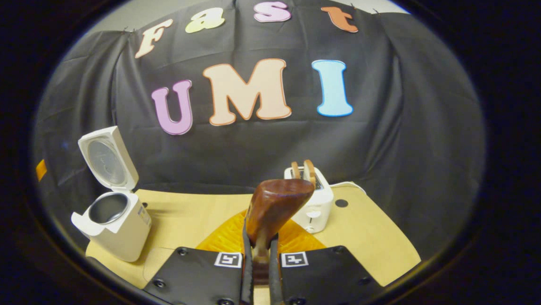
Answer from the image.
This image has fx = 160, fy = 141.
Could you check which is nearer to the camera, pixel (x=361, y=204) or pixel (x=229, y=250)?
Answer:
pixel (x=229, y=250)
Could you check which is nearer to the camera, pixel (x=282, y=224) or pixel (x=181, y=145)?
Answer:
pixel (x=282, y=224)
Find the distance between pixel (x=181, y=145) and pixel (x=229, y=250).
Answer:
About 72.2 centimeters.
